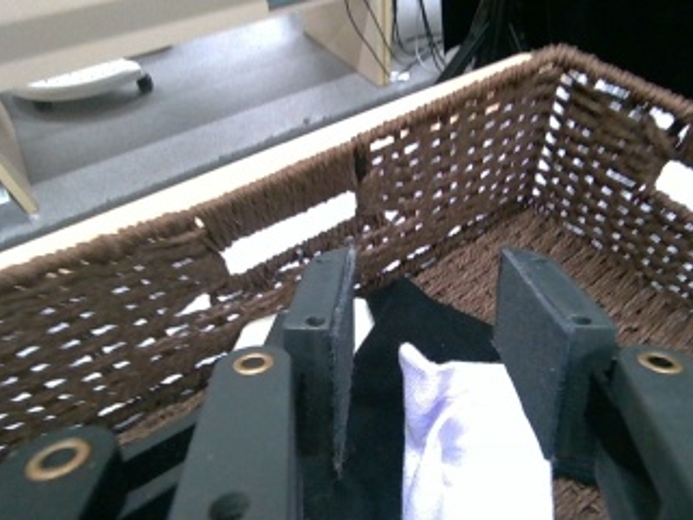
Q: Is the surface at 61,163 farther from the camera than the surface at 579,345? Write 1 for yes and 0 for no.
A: 1
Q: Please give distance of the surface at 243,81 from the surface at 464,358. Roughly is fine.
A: About 1725 millimeters.
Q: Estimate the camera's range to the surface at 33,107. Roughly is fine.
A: About 1710 millimeters.
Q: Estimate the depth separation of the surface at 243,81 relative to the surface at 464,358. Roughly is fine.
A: About 1513 millimeters.
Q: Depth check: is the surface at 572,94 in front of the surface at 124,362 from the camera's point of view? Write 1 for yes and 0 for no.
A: 0
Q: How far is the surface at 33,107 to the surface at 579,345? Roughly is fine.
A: About 2065 millimeters.
